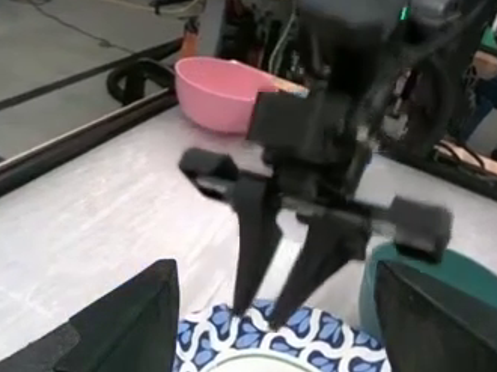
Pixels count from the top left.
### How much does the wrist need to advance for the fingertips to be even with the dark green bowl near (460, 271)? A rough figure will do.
32 cm.

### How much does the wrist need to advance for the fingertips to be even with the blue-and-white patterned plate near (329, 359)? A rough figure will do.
22 cm.

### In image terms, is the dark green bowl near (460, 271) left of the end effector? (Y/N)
N.

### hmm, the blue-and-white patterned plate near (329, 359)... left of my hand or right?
Right.

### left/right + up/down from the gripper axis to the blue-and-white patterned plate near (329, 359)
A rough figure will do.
Right: 6 cm, down: 19 cm.

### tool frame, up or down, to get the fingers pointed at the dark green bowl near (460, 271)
Down.

